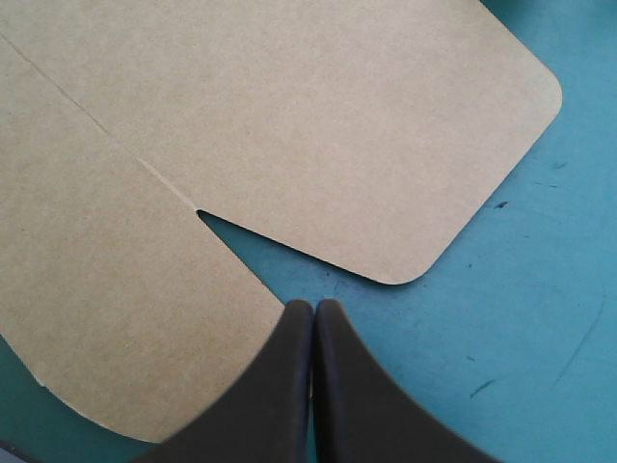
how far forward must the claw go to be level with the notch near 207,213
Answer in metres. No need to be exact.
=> 0.11 metres
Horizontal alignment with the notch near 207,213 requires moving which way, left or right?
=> left
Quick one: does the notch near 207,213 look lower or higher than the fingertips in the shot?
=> higher
